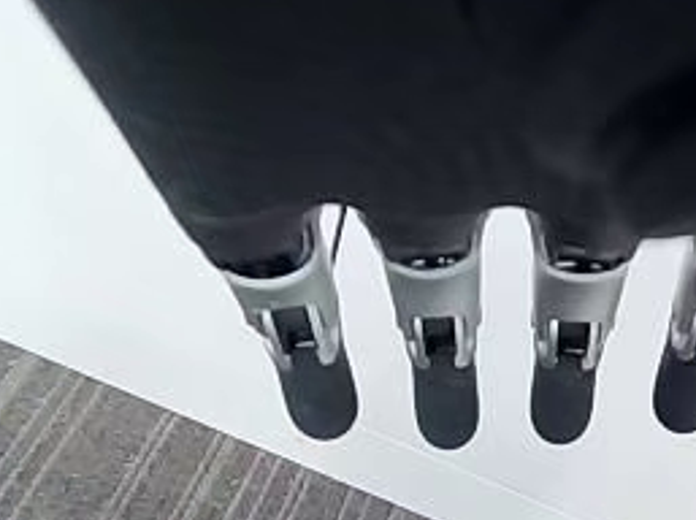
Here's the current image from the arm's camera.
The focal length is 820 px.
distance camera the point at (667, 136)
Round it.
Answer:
It's 6 cm away.
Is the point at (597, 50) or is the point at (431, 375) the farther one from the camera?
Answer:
The point at (431, 375) is more distant.
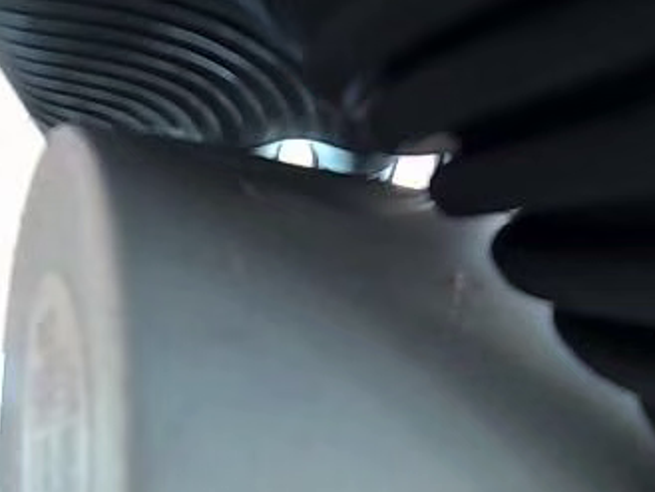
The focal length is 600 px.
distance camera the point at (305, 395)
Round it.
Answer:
It's 6 cm away.
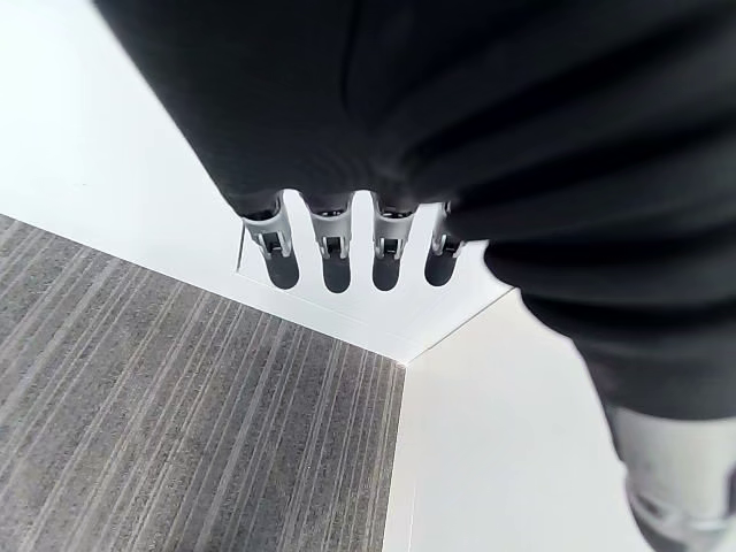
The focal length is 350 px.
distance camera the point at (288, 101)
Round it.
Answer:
It's 6 cm away.
